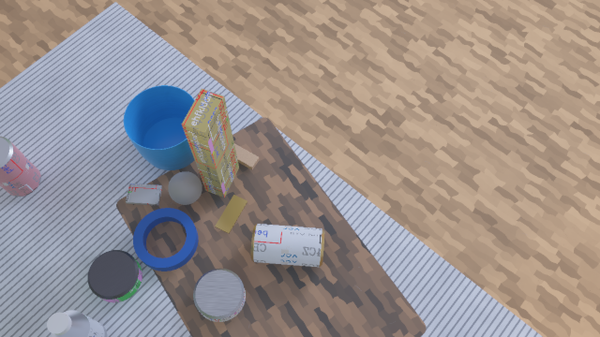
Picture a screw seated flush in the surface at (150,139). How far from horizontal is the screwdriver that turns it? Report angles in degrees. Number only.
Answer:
90
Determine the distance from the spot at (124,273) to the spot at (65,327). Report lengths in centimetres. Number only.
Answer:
15.6
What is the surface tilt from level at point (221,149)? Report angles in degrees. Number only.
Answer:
90
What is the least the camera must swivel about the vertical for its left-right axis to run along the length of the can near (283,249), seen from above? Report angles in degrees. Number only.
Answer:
4
